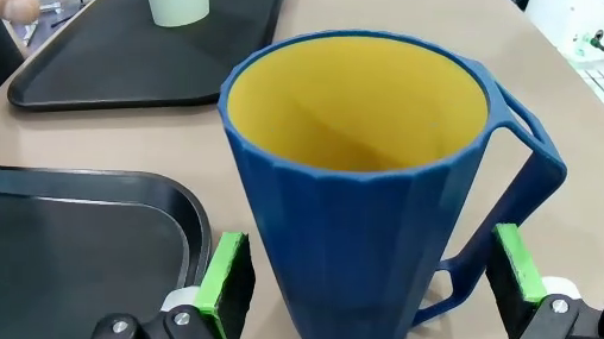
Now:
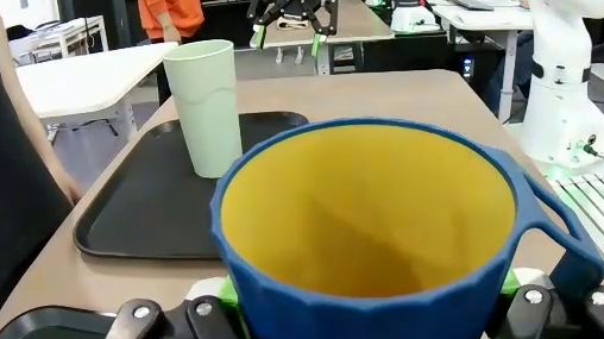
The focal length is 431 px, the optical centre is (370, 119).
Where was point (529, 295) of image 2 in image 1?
on the gripper
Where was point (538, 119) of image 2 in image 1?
[544, 3]
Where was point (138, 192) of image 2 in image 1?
[88, 44]
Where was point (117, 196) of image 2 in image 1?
[64, 51]
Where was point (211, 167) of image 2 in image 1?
[170, 10]
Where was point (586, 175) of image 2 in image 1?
[590, 71]
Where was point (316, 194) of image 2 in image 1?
moved
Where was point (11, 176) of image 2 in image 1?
out of view
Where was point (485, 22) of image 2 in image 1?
out of view
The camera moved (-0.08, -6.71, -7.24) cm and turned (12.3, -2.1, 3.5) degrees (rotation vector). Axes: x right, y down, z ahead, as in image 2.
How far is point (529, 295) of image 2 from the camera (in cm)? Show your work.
Same point in image 1: it moves with the camera, so can't triangulate
Depth by eye ≈ 9.6 cm
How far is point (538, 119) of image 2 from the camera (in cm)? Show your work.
Same point in image 1: (544, 3)
Lens distortion: too large to triangulate
Depth by eye ≈ 77.2 cm
